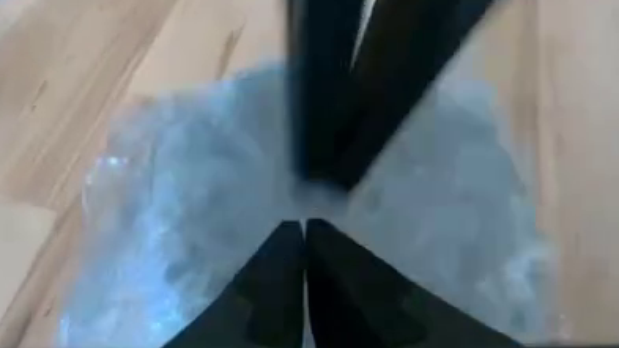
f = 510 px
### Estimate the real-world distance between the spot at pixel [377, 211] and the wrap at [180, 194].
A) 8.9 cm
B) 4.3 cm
A

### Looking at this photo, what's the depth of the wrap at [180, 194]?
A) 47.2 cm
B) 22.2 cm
B

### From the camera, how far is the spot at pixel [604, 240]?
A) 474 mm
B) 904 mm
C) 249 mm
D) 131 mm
C

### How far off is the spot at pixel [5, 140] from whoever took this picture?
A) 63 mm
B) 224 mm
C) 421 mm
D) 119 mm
B

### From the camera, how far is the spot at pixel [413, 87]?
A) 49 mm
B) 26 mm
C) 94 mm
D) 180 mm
C

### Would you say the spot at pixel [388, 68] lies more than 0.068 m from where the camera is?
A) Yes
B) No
A

